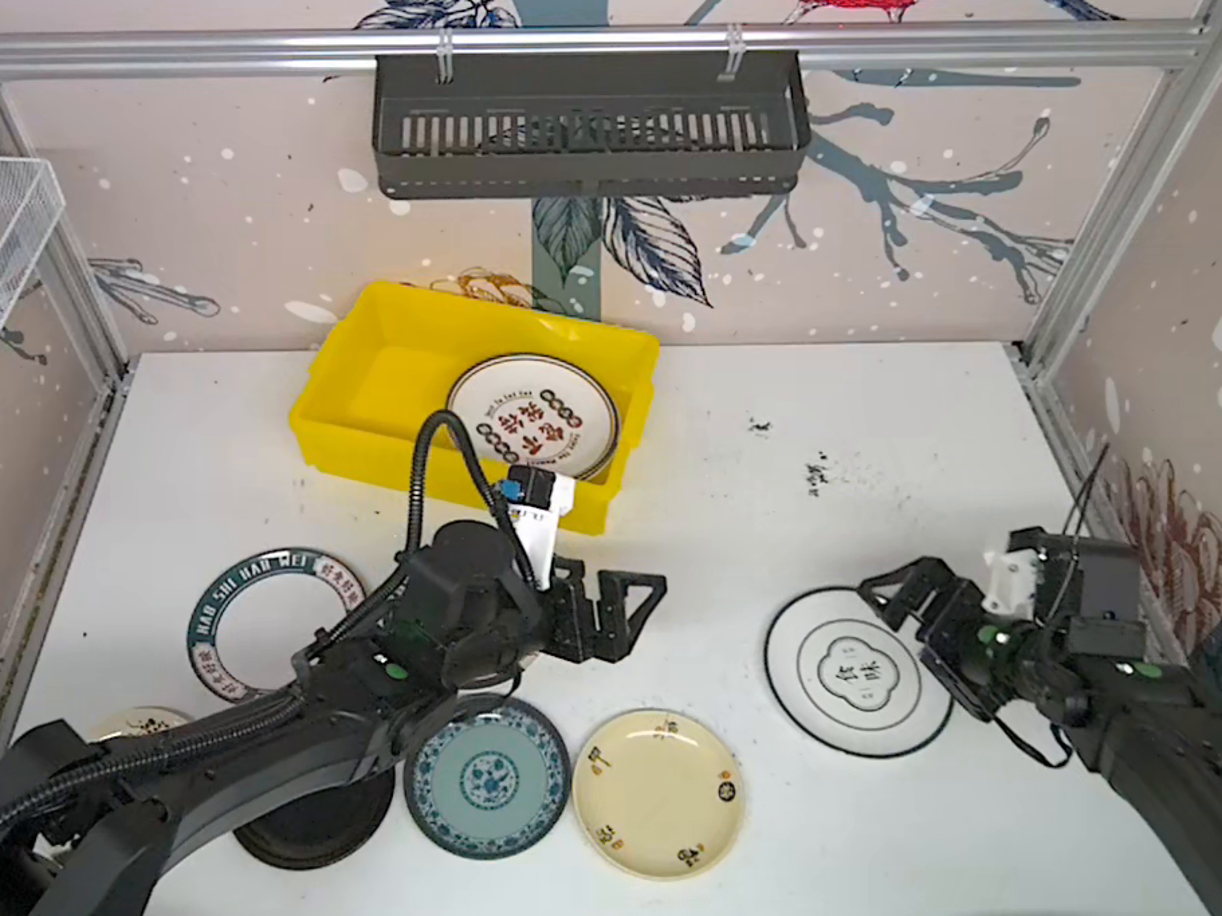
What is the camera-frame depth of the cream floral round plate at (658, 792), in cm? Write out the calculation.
Real span: about 15.8 cm
Edge pixels: (597, 854), (720, 731)
Span in the image = sqrt((720 - 597)^2 + (854 - 731)^2) = 174 px
Focal length: about 970 px
Distance from the camera = focal length * real span / span in the image = 970 * 15.8 / 174 = 88.1 cm
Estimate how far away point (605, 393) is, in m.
1.163
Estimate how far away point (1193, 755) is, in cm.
54.5
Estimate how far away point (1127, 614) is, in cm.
66.0
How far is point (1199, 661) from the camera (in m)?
0.997
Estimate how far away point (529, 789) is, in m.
0.885
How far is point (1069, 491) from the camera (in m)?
1.115
